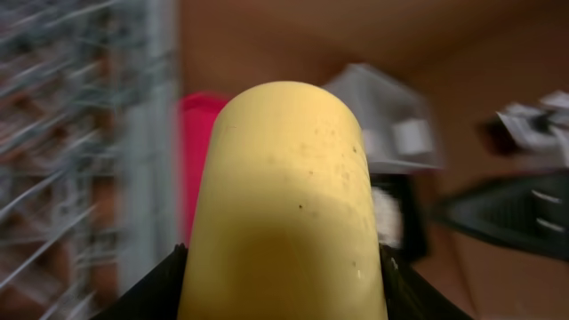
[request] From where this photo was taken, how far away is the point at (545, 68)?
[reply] 72.1 cm
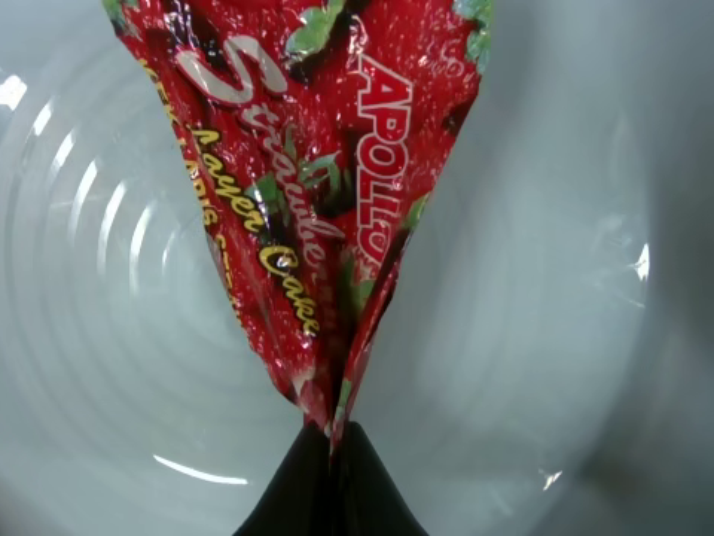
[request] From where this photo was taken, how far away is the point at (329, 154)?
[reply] 7.3 cm
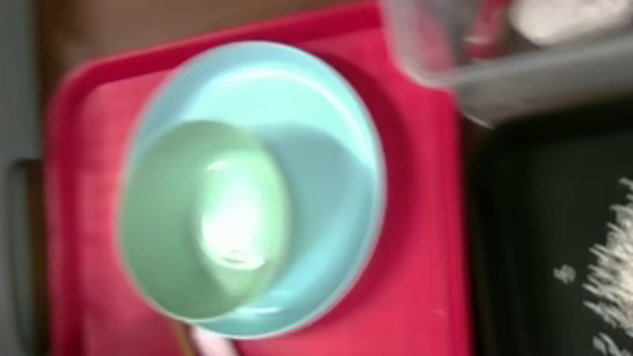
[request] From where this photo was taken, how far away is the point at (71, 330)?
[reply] 45.2 cm
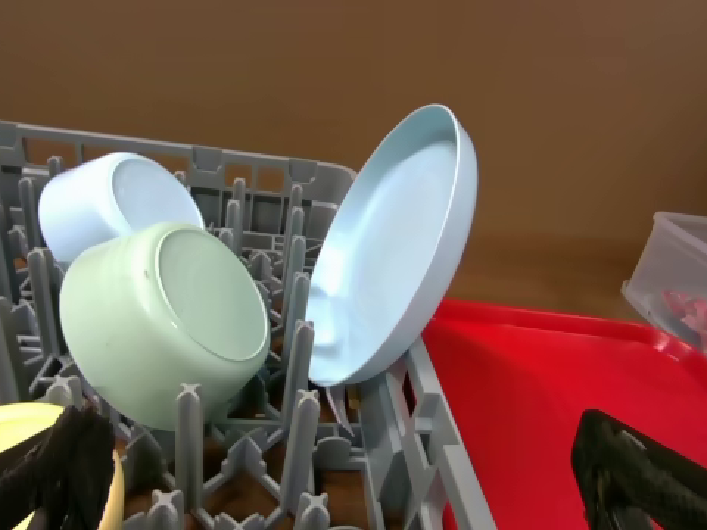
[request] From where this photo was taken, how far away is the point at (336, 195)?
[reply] 49.2 cm
